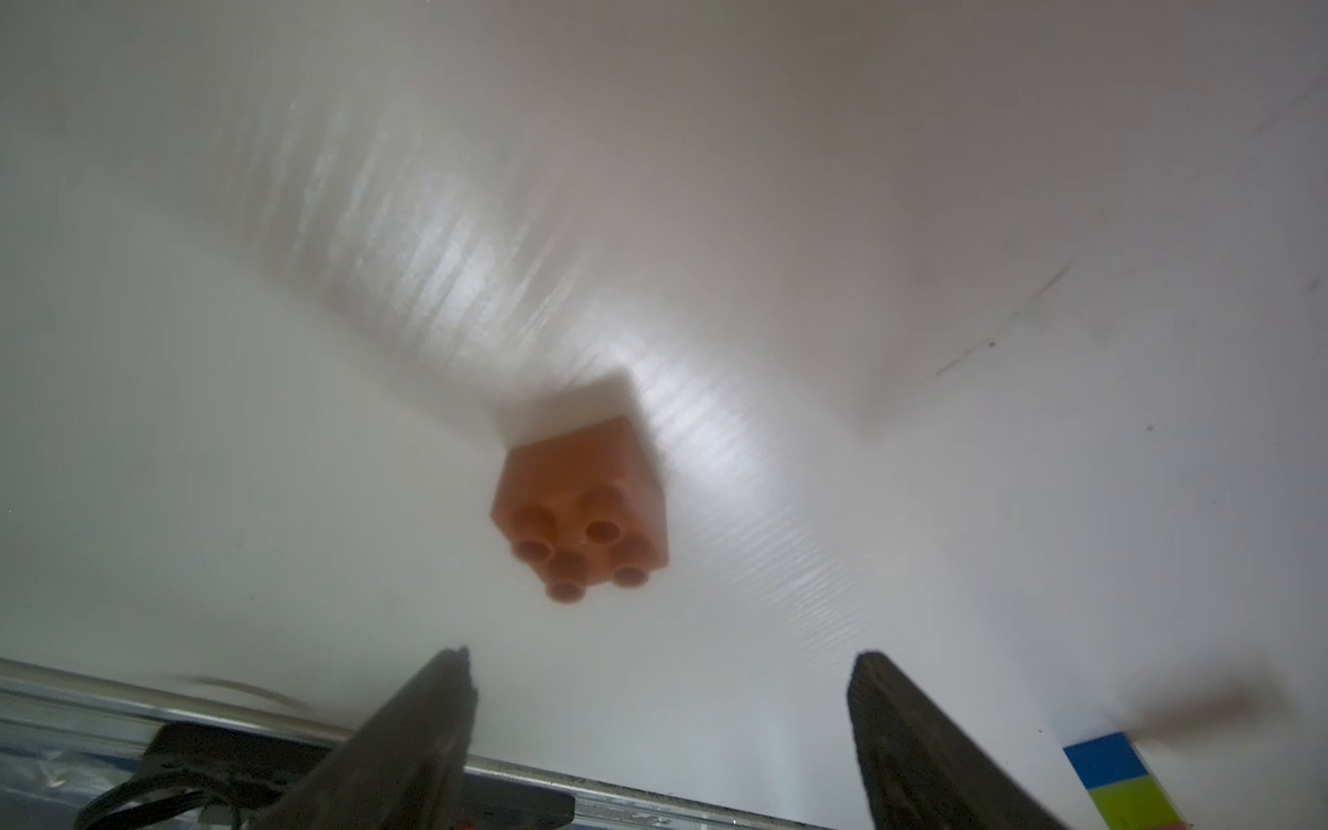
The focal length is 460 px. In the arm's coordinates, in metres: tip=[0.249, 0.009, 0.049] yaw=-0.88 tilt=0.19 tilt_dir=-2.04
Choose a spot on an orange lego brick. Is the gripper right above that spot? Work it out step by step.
Orange lego brick: at (578, 503)
Where the gripper would land: (654, 583)
Gap right in the picture ≈ -0.016 m
Gap up in the picture ≈ 0.023 m
Picture right, in the arm's axes = (cos(yaw), sin(yaw)) = (cos(-0.88), sin(-0.88)) = (0.637, -0.771)
Picture up, in the arm's axes = (-sin(yaw), cos(yaw)) = (0.771, 0.637)
Move = gap right × picture right + gap up × picture up = -0.016 × (0.637, -0.771) + 0.023 × (0.771, 0.637) = (0.008, 0.027) m
Goal = tip + move = (0.249, 0.009) + (0.008, 0.027) = (0.257, 0.036) m
Distance to move = √(0.008² + 0.027²) = 0.028 m
Lined up (within 0.02 m)? 0.028 ≥ 0.02, so no
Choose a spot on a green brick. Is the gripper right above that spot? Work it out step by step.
Green brick: at (1131, 805)
Where the gripper would land: (654, 583)
Gap right in the picture ≈ 0.256 m
Gap up in the picture ≈ -0.213 m
Picture right, in the arm's axes = (cos(yaw), sin(yaw)) = (cos(-0.88), sin(-0.88)) = (0.637, -0.771)
Picture up, in the arm's axes = (-sin(yaw), cos(yaw)) = (0.771, 0.637)
Move = gap right × picture right + gap up × picture up = 0.256 × (0.637, -0.771) + (-0.213) × (0.771, 0.637) = (-0.001, -0.333) m
Goal = tip + move = (0.249, 0.009) + (-0.001, -0.333) = (0.248, -0.324) m
Distance to move = √((-0.001)² + (-0.333)²) = 0.333 m
Lined up (within 0.02 m)? 0.333 ≥ 0.02, so no
